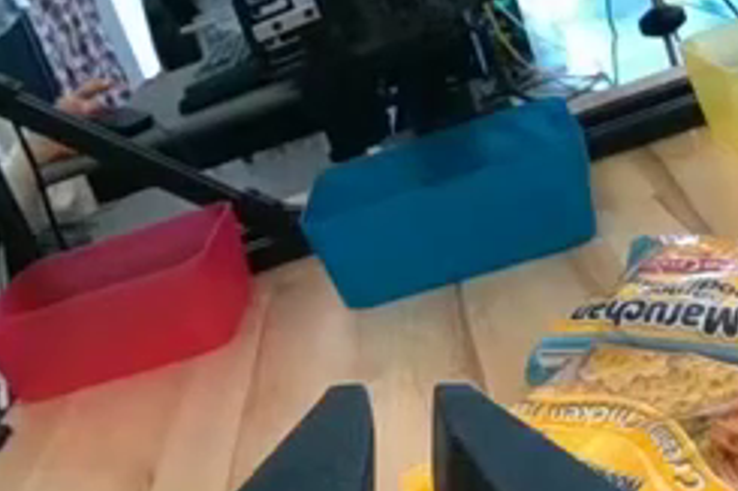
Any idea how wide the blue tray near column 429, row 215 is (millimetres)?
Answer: 98 millimetres
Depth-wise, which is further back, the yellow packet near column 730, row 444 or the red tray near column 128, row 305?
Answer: the red tray
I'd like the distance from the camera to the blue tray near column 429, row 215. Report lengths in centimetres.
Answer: 60.3 centimetres
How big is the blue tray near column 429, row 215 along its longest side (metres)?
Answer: 0.173 metres
